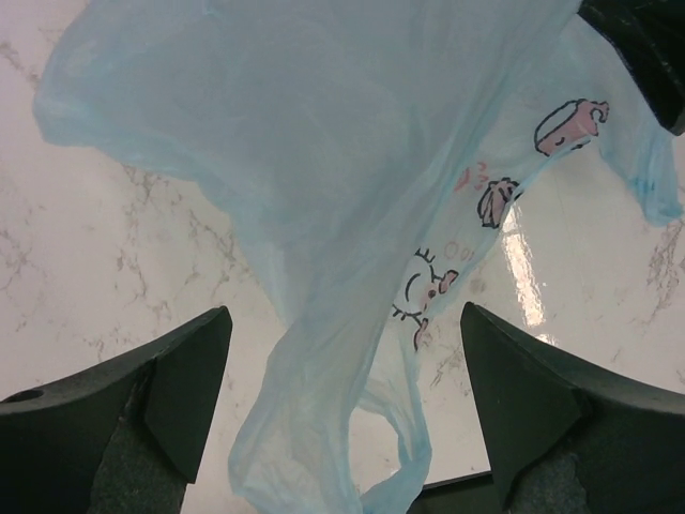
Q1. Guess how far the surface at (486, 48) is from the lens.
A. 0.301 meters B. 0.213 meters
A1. A.

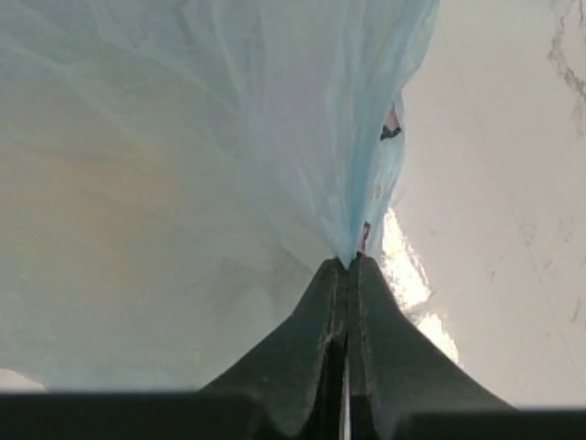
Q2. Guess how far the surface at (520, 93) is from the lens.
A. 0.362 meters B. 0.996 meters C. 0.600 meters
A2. A.

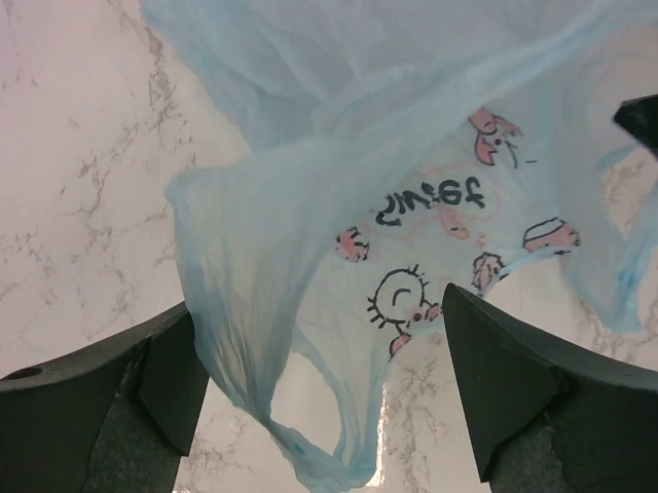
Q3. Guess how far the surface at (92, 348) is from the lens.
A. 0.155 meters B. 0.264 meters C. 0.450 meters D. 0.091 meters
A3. D.

